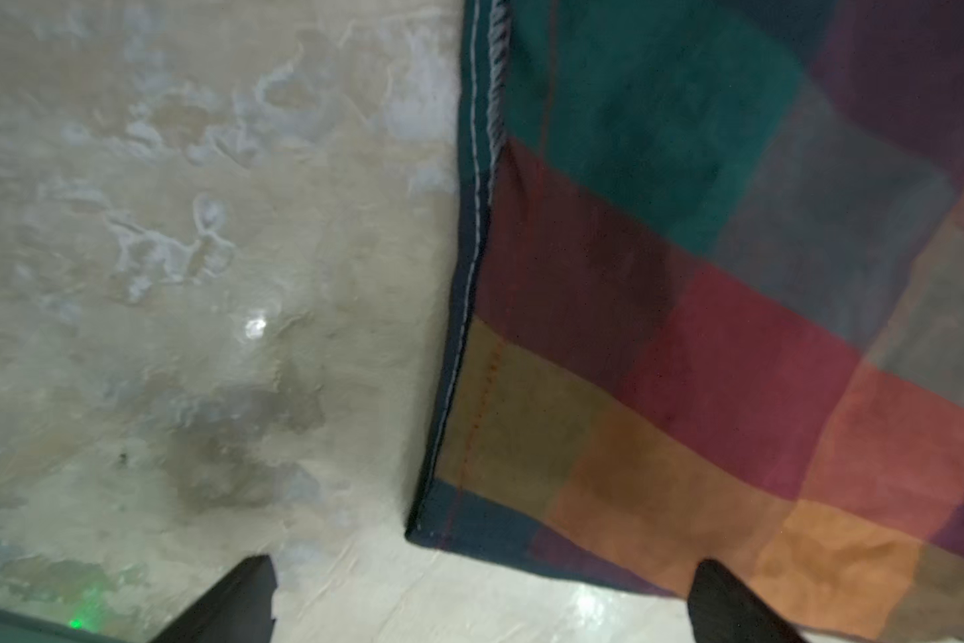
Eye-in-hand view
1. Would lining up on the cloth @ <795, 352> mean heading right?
yes
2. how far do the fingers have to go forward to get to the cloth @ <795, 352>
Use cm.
approximately 2.2 cm
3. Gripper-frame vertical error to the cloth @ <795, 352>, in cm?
up by 4.0 cm
